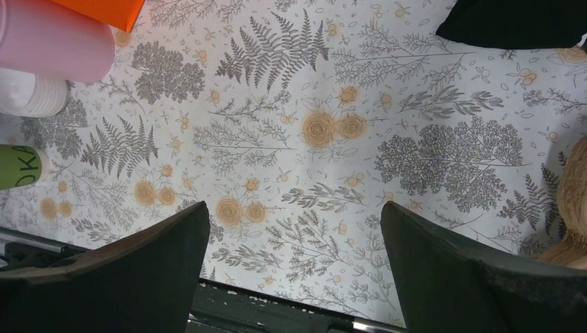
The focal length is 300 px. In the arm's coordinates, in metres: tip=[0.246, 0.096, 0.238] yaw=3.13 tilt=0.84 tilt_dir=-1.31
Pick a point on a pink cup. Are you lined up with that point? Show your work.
Pink cup: pixel (55, 41)
Spot straight below the gripper: (350, 170)
Gap right in the image ≈ -0.370 m
Gap up in the image ≈ 0.165 m
Image right, in the arm's axes = (cos(yaw), sin(yaw)) = (cos(3.13), sin(3.13)) = (-1.000, 0.012)
Image up, in the arm's axes = (-sin(yaw), cos(yaw)) = (-0.012, -1.000)
Move = gap right × image right + gap up × image up = -0.370 × (-1.000, 0.012) + 0.165 × (-0.012, -1.000) = (0.368, -0.169) m
Target = tip + move = (0.246, 0.096) + (0.368, -0.169) = (0.614, -0.073) m
Length of the move = √(0.368² + (-0.169)²) = 0.405 m
Lined up (within 0.02 m)? 0.405 ≥ 0.02, so no
